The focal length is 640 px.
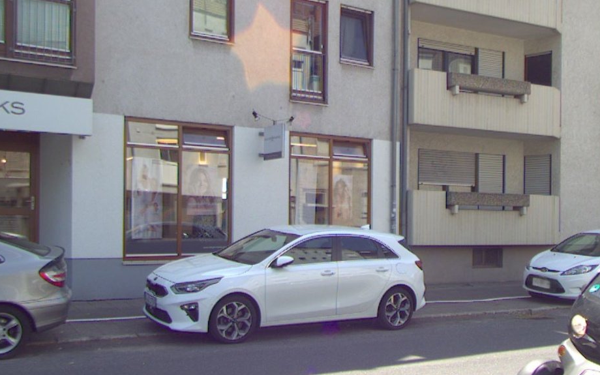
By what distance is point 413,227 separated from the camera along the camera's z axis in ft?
49.3

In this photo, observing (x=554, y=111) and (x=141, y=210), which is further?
(x=554, y=111)

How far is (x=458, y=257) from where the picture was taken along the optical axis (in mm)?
15943

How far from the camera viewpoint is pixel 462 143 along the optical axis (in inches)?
685

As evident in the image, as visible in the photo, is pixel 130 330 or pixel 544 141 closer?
pixel 130 330

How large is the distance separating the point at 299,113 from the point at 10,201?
688 cm

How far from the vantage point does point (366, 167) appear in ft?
48.8

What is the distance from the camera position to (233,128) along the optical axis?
1313 centimetres

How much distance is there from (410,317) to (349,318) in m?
1.14

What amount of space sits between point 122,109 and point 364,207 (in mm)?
5852

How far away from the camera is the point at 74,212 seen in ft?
37.7

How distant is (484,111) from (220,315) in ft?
33.5

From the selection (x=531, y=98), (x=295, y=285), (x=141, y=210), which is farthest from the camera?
(x=531, y=98)

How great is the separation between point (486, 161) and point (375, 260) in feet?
30.9

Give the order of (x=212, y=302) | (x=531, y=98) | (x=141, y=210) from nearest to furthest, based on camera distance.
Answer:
1. (x=212, y=302)
2. (x=141, y=210)
3. (x=531, y=98)

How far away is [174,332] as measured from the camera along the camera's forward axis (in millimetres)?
8594

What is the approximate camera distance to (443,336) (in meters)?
8.64

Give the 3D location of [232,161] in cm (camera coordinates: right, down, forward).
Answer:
(-136, -49, 1309)

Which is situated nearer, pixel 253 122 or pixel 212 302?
pixel 212 302

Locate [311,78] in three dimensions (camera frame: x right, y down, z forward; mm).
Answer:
(270, -2302, 14325)

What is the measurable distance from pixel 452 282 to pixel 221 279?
8.54 meters

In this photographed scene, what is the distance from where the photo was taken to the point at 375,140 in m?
15.0

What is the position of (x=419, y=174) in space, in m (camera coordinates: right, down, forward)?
(3.14, -0.33, 16.83)
